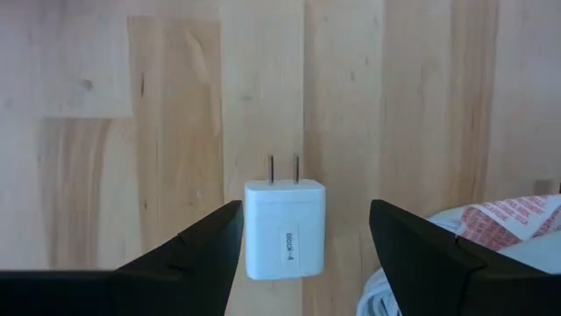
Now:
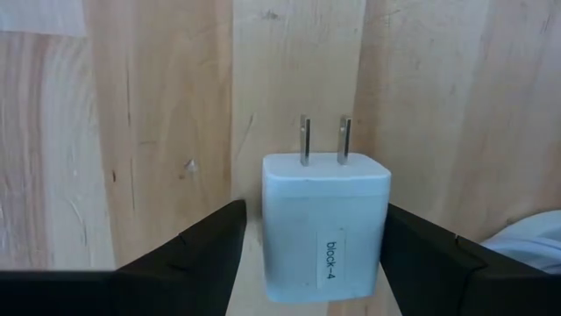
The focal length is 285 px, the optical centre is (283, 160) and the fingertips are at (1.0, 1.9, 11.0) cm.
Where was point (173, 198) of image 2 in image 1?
[185, 218]
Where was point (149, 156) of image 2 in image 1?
[169, 190]
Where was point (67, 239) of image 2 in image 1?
[111, 252]
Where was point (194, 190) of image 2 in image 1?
[199, 211]
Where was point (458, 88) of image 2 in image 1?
[371, 132]
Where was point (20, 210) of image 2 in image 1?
[81, 233]
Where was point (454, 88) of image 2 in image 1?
[368, 132]
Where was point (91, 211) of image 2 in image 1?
[129, 230]
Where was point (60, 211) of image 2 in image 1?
[108, 233]
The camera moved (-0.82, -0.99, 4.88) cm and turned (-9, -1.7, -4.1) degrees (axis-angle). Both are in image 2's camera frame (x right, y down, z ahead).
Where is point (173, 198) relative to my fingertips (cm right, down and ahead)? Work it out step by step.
In image 1: (185, 218)
Lens distortion: small
Without the rotation = (185, 218) rotated by (9, 1.7, 4.1) degrees = (194, 166)
Shift in y = 166 - 198 = -32 px
Pixels from centre = 166 - 160 = 6 px
Depth = (focal length * move down - pixels from centre * move ahead) / shift = (285 * (-0.99) - 6 * 4.88) / (-32) = (-282.15 - 29.28) / (-32) = -311.43 / (-32) = 9.7 cm
Right of the camera = (x - centre x) * depth / focal length = (173 - 283) * 9.7 / 285 = -3.7 cm
Down from the camera = (y - centre y) * depth / focal length = (198 - 160) * 9.7 / 285 = 1.3 cm
From the fingertips = (right, down, depth) - fingertips = (-3.7, 1.3, 9.7) - (1.0, 1.9, 11.0) = (-4.7, -0.6, -1.3) cm
Between the fingers? maybe
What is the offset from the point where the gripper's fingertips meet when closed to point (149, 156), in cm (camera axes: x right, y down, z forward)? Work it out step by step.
In image 1: (169, 190)
Lens distortion: small
Without the rotation = (169, 190) rotated by (9, 1.7, 4.1) degrees = (179, 137)
Shift in x = 179 - 149 = 30 px
Pixels from centre = 179 - 283 = -104 px
Depth = (focal length * move right - pixels from centre * move ahead) / shift = (285 * (-0.82) - (-104) * 4.88) / 30 = (-233.7 - (-507.52)) / 30 = 273.82 / 30 = 9.1 cm
Right of the camera = (x - centre x) * depth / focal length = (149 - 283) * 9.1 / 285 = -4.3 cm
Down from the camera = (y - centre y) * depth / focal length = (156 - 160) * 9.1 / 285 = -0.1 cm
From the fingertips = (right, down, depth) - fingertips = (-4.3, -0.1, 9.1) - (1.0, 1.9, 11.0) = (-5.3, -2.0, -1.9) cm
Between the fingers? no
